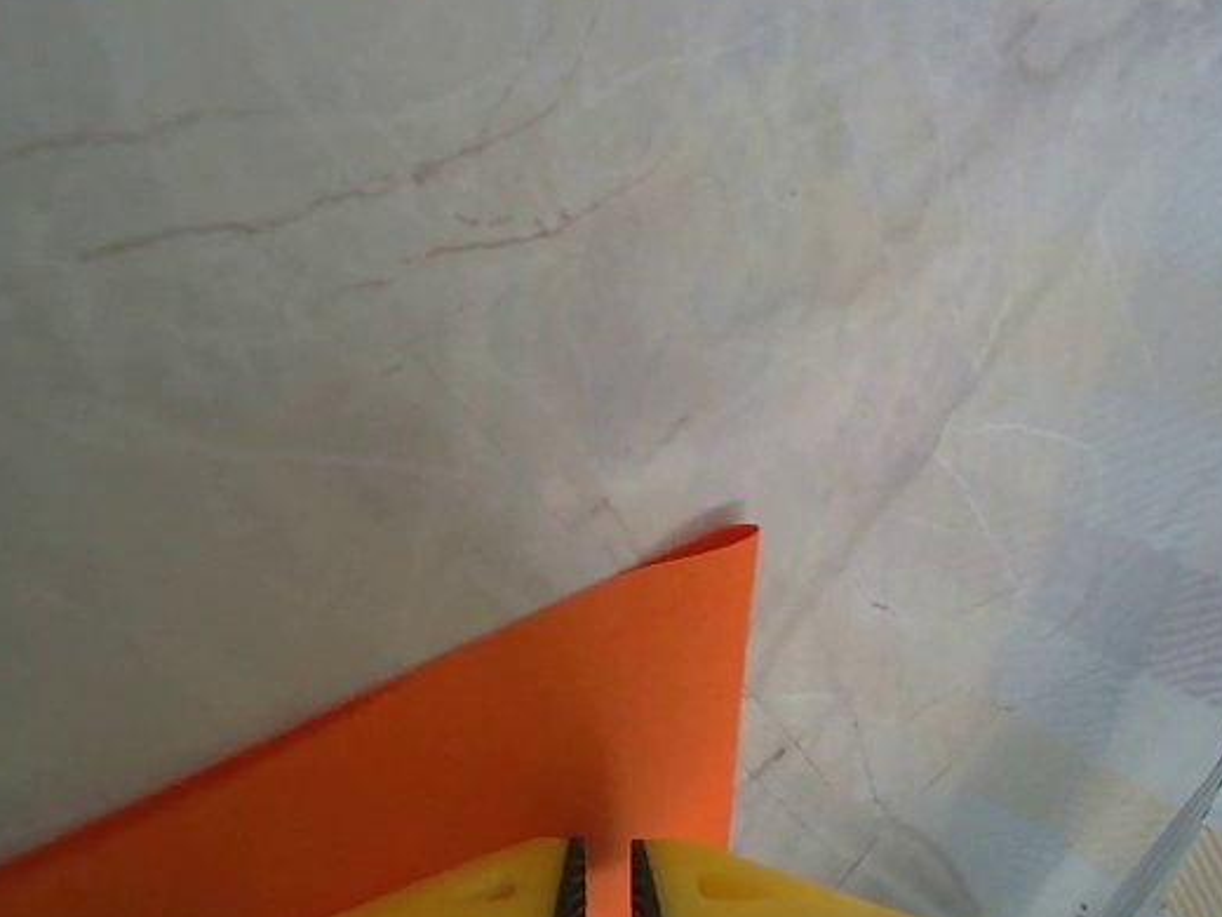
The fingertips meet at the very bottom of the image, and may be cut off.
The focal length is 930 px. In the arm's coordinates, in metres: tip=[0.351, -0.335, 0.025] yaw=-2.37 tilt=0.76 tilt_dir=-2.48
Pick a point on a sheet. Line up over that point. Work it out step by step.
Sheet: pixel (450, 767)
Where the gripper would land: (590, 868)
Gap right in the image ≈ -0.014 m
Gap up in the image ≈ 0.023 m
Image right, in the arm's axes = (cos(yaw), sin(yaw)) = (cos(-2.37), sin(-2.37)) = (-0.717, -0.697)
Image up, in the arm's axes = (-sin(yaw), cos(yaw)) = (0.697, -0.717)
Move = gap right × image right + gap up × image up = -0.014 × (-0.717, -0.697) + 0.023 × (0.697, -0.717) = (0.026, -0.007) m
Target = tip + move = (0.351, -0.335) + (0.026, -0.007) = (0.377, -0.342) m
Length of the move = √(0.026² + (-0.007)²) = 0.027 m
Lined up before the move (within 0.02 m)? 0.027 ≥ 0.02, so no
